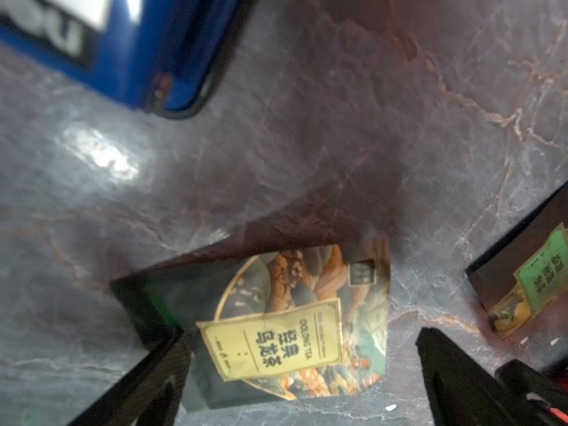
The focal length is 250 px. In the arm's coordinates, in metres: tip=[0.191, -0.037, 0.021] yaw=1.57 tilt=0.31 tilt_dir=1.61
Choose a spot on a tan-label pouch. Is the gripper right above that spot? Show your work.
Tan-label pouch: at (271, 322)
Spot straight below the gripper: (301, 331)
Offset right in the picture: about -0.011 m
Offset up in the picture: about 0.008 m
Picture right, in the arm's axes = (cos(yaw), sin(yaw)) = (cos(1.57), sin(1.57)) = (0.001, 1.000)
Picture up, in the arm's axes = (-sin(yaw), cos(yaw)) = (-1.000, 0.001)
Move = offset right * picture right + offset up * picture up = -0.011 * (0.001, 1.000) + 0.008 * (-1.000, 0.001) = (-0.008, -0.011) m
New position = tip + move = (0.191, -0.037) + (-0.008, -0.011) = (0.183, -0.048) m
Length of the move = sqrt((-0.008)^2 + (-0.011)^2) = 0.014 m
Lined up (within 0.02 m)? 0.014 < 0.02, so yes
